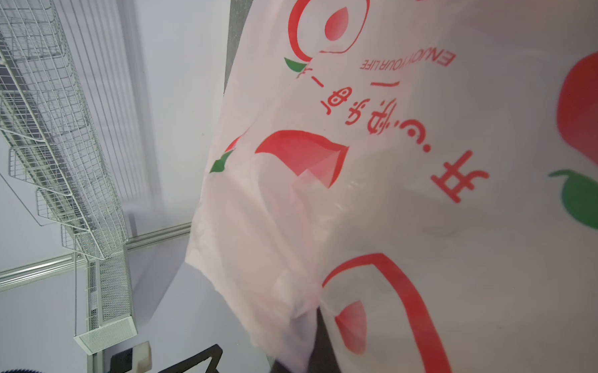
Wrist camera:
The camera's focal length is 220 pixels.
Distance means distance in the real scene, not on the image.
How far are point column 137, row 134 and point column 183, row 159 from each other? approx 13.3 centimetres
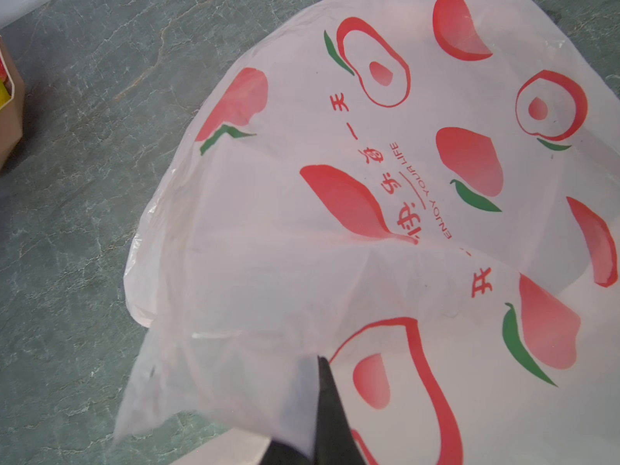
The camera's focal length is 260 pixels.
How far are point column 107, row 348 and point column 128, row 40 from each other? approx 37.3 centimetres
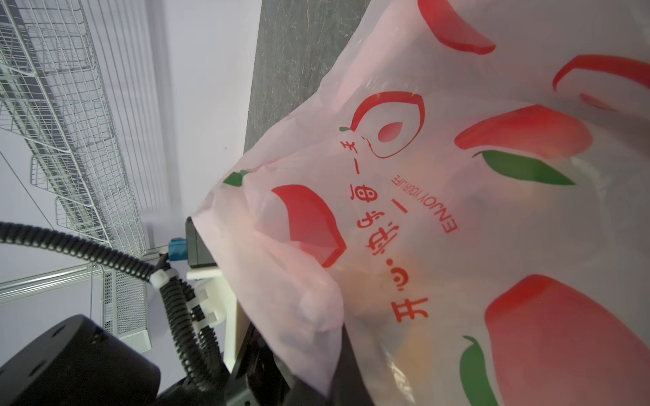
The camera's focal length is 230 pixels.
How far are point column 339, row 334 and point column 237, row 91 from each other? approx 60.7 centimetres
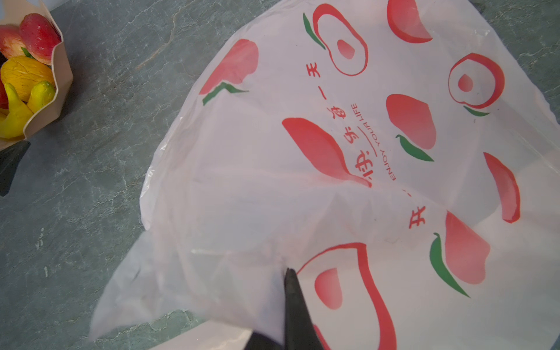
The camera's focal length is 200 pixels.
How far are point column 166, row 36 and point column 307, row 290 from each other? approx 40.9 centimetres
